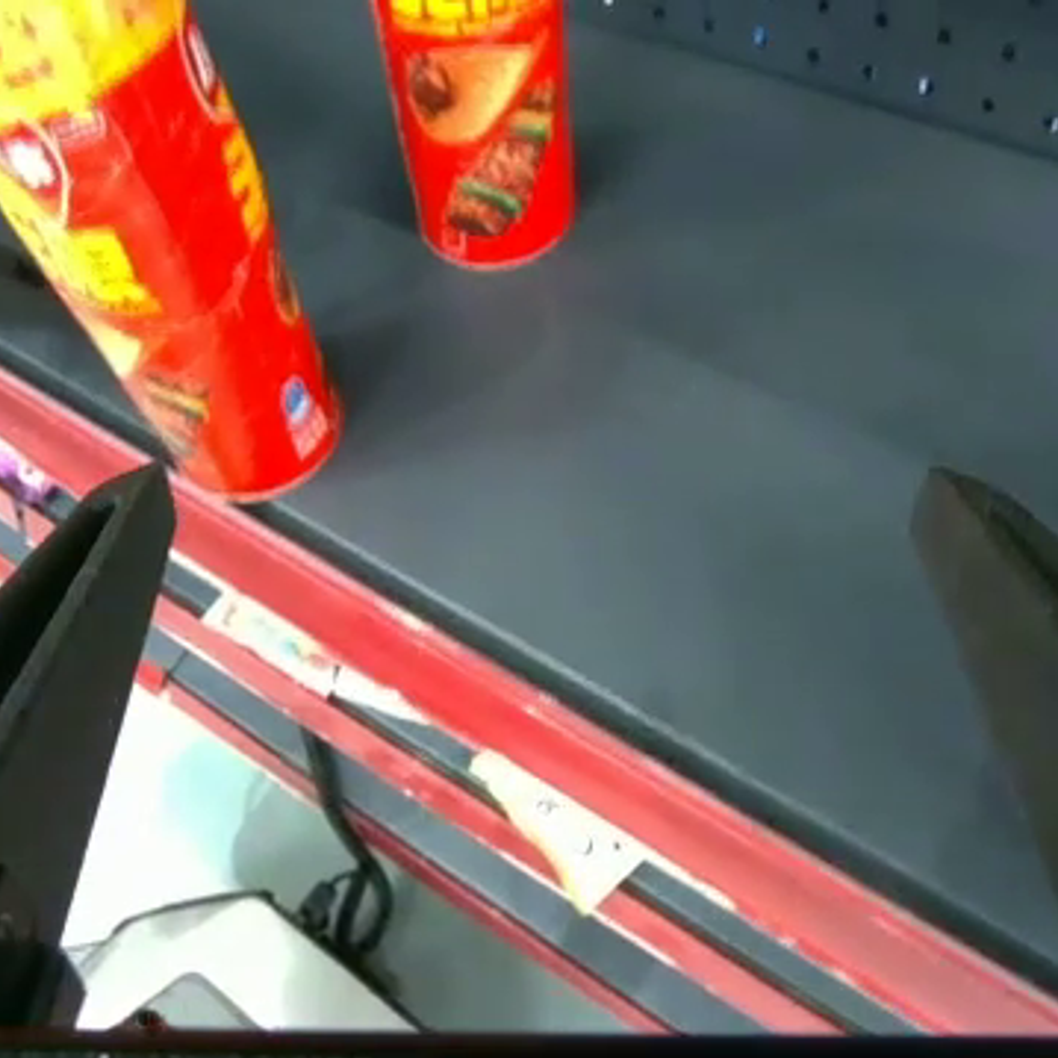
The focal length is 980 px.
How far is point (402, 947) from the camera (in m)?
1.10
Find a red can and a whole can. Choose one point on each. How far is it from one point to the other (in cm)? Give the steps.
Red can: at (473, 48), depth: about 30.0 cm
Whole can: at (72, 86), depth: about 20.7 cm
Offset across the image: about 10.3 cm
Depth offset = 30.0 - 20.7 = 9.3 cm
Total distance = sqrt(offset across the image^2 + depth offset^2) = sqrt(10.3^2 + 9.3^2) = 13.9 cm
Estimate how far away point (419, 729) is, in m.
0.73
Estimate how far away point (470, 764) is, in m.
0.71
